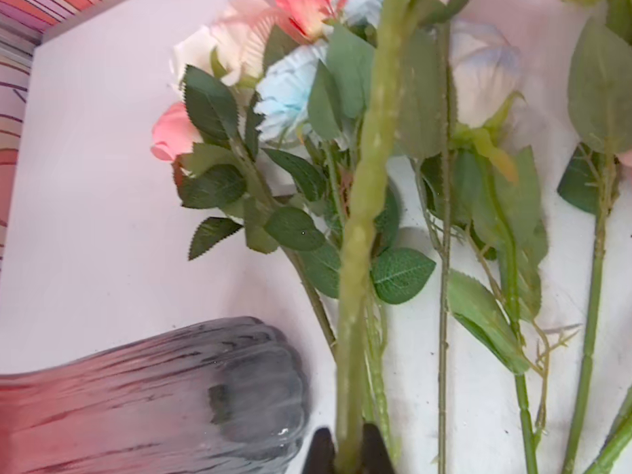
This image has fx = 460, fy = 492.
Prompt: Estimate the camera's range to the white rose at pixel (482, 54). A rough figure will do.
Response: roughly 24 centimetres

Prompt: Teleop here, how wide is the white rose at pixel (482, 54) so I can set the jaws? A rough figure will do.
Response: roughly 4 centimetres

